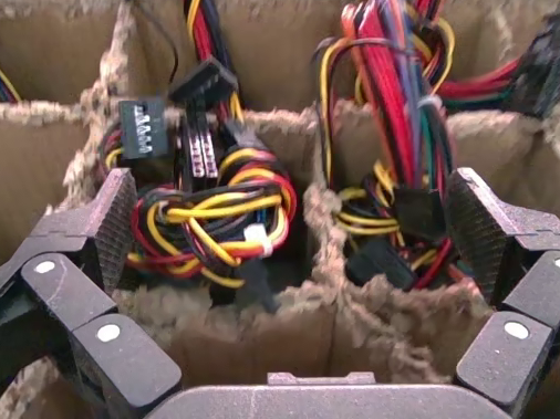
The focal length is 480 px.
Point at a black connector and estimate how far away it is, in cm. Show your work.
Location: (144, 137)
Endpoints: (121, 130), (165, 126)
Apparent size = √((165 - 121)² + (130 - 126)²) = 44 px
Real size ≈ 1.6 cm
Depth = focal length × real size / apparent size = 480 × 1.6 / 44 = 17.5 cm
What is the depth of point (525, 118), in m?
0.196
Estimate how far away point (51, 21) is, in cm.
25.6
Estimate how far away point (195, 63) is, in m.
0.264
